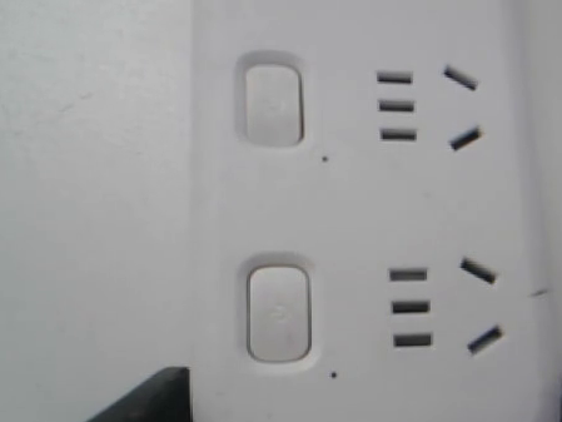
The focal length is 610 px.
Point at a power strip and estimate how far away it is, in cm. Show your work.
Location: (374, 349)
Edges: (195, 247), (538, 247)
Size in the image = 538 - 195 = 343 px
Actual size ~ 6.7 cm
Depth = focal length * actual size / size in the image = 610 * 6.7 / 343 = 11.9 cm
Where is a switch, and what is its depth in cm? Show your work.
Location: (278, 288)
Edges: (279, 267), (279, 361)
Size in the image = 361 - 267 = 94 px
Actual size ~ 1.7 cm
Depth = focal length * actual size / size in the image = 610 * 1.7 / 94 = 11.0 cm
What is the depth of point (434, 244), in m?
0.121
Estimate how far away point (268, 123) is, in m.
0.123
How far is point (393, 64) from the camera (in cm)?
12.9
